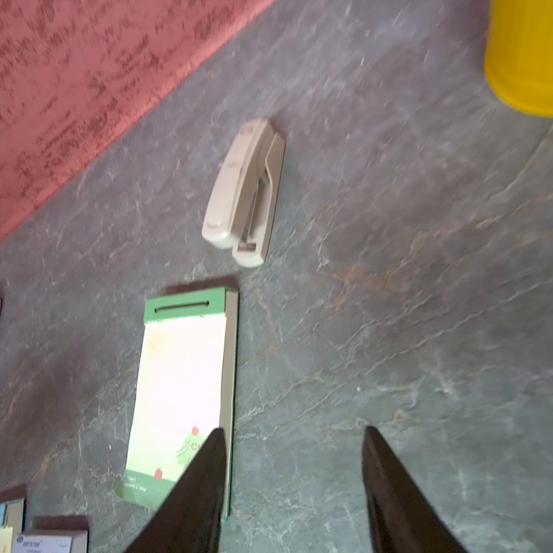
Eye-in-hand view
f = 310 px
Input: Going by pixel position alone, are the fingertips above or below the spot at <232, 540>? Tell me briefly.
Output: In the picture, the fingertips are above the spot at <232, 540>.
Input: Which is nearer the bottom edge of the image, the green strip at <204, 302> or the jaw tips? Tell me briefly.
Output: The jaw tips are closer to the bottom edge than the green strip at <204, 302>.
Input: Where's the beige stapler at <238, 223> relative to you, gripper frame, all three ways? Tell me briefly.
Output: It needs 0.037 m left, 0.019 m up and 0.144 m forward.
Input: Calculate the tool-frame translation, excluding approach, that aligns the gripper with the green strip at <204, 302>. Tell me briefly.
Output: The gripper should go 0.068 m left and 0.042 m down.
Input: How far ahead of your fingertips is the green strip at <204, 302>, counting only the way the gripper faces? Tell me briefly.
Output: It's 0.144 m.
